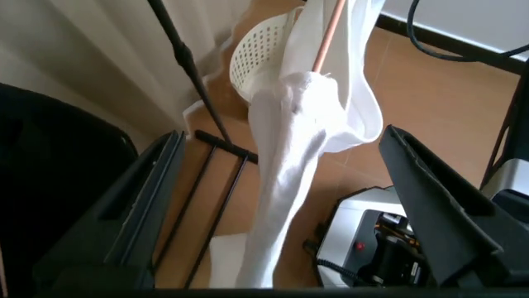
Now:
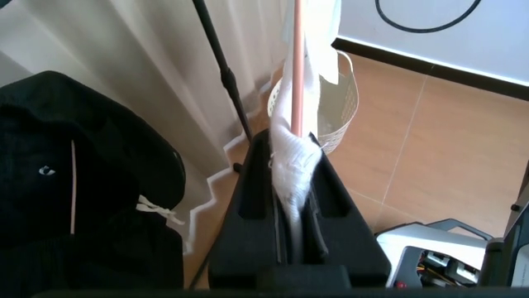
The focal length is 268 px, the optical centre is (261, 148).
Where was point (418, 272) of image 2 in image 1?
[375, 230]
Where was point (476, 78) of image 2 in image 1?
[439, 38]
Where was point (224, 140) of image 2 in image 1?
[184, 104]
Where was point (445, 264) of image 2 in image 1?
[398, 221]
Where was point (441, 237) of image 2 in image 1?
[397, 199]
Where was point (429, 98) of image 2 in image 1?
[394, 58]
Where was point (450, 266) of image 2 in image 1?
[401, 223]
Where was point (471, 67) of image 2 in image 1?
[436, 26]
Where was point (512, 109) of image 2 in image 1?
[467, 71]
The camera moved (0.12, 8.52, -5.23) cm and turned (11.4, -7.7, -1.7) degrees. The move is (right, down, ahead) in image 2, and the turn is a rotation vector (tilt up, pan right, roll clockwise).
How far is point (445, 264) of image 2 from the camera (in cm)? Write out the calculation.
In image 1: (398, 221)
Lens distortion: small
Corrected for the turn = (398, 221) rotated by (-11.4, 7.7, 1.7) degrees = (458, 298)
Disparity in y = 298 − 264 = 34 px
Pixels from centre = 298 − 148 = 150 px
Depth = (focal length × move down − pixels from centre × move ahead) / disparity = (268 × 8.52 − 150 × (-5.23)) / 34 = (2283.36 − (-784.5)) / 34 = 3067.86 / 34 = 90.2 cm
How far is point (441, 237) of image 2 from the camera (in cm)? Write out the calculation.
In image 1: (397, 199)
Lens distortion: small
Corrected for the turn = (397, 199) rotated by (-11.4, 7.7, 1.7) degrees = (455, 270)
Disparity in y = 270 − 237 = 33 px
Pixels from centre = 270 − 148 = 122 px
Depth = (focal length × move down − pixels from centre × move ahead) / disparity = (268 × 8.52 − 122 × (-5.23)) / 33 = (2283.36 − (-638.06)) / 33 = 2921.42 / 33 = 88.5 cm
